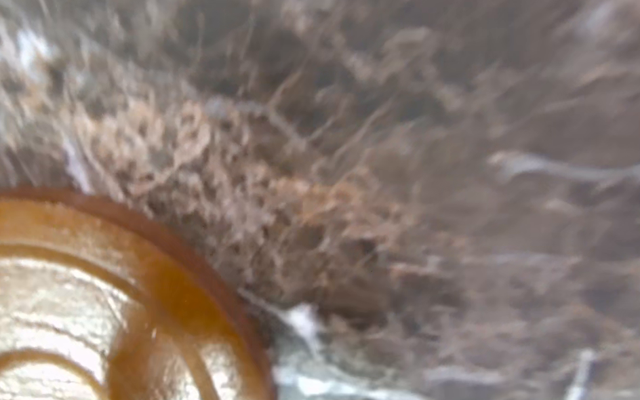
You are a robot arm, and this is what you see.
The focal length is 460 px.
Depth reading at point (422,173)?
10cm
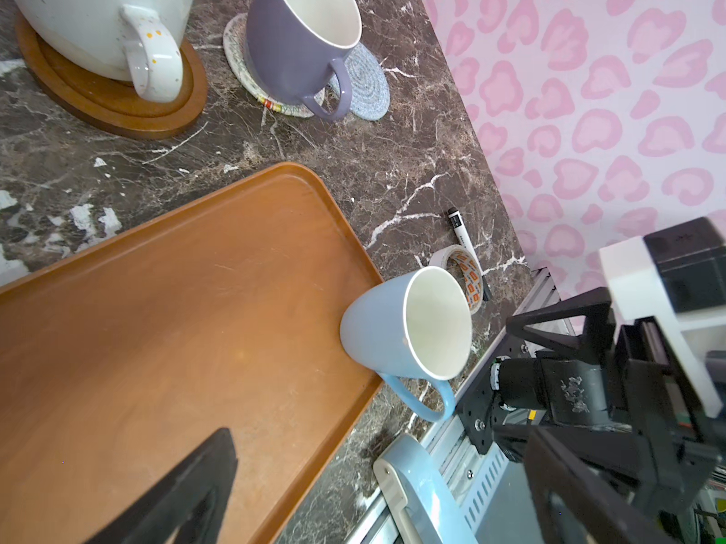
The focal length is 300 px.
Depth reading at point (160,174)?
24cm
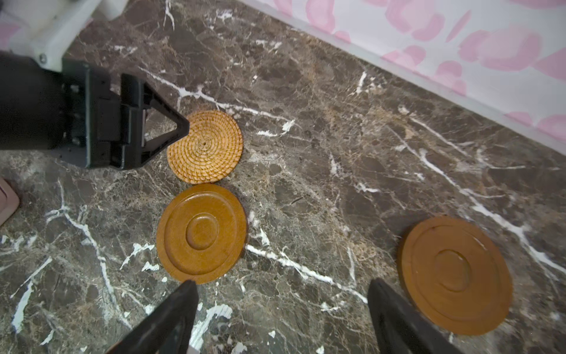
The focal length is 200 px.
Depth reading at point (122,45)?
35cm
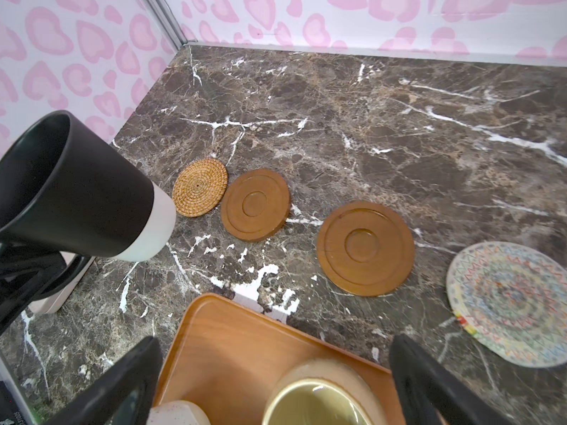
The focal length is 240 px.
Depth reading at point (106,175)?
16cm
